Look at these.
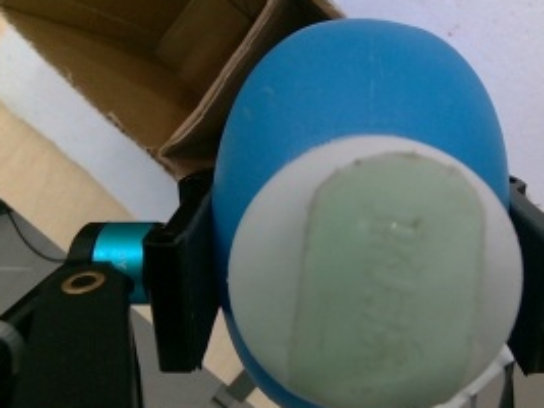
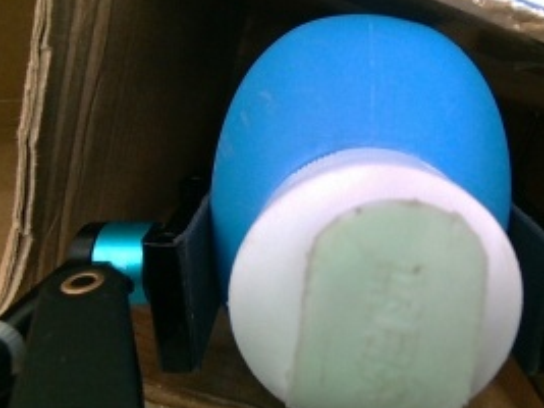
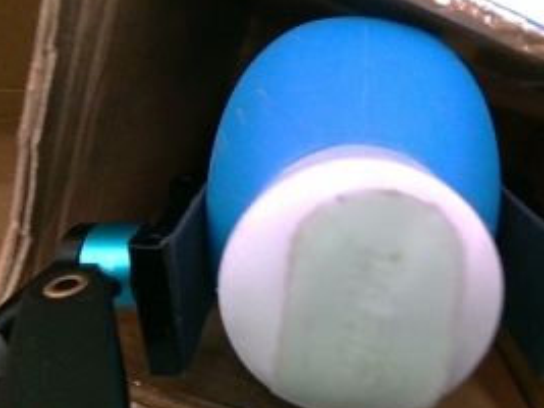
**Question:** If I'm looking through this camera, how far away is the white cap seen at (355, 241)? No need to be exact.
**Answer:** 62 mm

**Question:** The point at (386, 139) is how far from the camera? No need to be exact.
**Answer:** 70 mm

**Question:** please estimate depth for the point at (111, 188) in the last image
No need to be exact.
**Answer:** 126 mm

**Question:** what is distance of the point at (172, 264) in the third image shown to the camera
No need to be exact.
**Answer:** 76 mm

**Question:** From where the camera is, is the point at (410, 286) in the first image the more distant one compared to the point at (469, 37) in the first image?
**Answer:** no

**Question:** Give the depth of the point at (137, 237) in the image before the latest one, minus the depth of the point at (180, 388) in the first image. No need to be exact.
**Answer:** -1166 mm

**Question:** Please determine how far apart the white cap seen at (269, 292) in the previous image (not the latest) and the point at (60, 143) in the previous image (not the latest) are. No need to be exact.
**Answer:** 58 mm

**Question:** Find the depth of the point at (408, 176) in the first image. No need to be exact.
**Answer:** 59 mm

